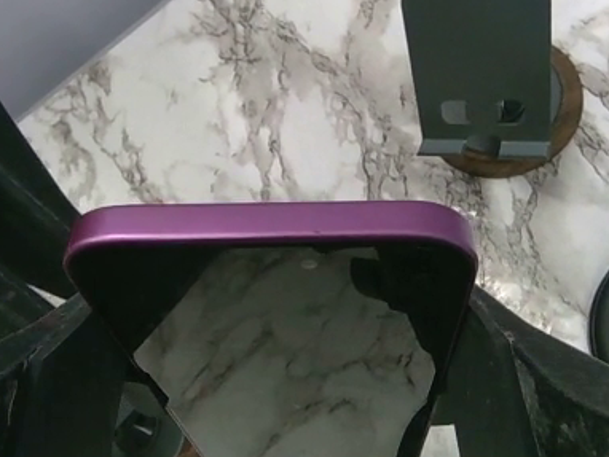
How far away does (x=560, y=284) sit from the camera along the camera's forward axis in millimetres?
336

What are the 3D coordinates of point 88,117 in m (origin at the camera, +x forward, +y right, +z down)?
(0.515, -0.178, -0.092)

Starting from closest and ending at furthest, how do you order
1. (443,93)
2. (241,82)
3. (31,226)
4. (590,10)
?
(31,226), (443,93), (590,10), (241,82)

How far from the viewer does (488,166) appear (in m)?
0.36

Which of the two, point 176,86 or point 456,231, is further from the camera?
point 176,86

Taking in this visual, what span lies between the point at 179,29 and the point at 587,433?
490 millimetres

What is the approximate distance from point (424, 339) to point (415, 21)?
214mm

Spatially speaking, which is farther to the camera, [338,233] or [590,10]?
[590,10]

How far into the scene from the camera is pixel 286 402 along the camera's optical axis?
14.9 cm

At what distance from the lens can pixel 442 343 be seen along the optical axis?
0.407 ft

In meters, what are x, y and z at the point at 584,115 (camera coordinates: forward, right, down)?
(0.355, 0.161, -0.065)

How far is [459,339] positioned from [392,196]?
267 mm

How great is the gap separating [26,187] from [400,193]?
0.856 ft

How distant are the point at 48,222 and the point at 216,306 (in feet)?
0.24

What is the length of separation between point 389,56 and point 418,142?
6.8 cm

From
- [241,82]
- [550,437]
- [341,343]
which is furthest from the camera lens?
[241,82]

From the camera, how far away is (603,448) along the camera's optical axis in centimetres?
6.3

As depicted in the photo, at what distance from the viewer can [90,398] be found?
11.8 cm

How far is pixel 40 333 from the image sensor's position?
0.352ft

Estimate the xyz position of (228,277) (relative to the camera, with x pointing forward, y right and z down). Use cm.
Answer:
(10.7, -1.3, 0.8)

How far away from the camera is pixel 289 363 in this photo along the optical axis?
0.436ft

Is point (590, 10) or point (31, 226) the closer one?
point (31, 226)

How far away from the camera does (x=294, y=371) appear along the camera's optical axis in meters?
0.14
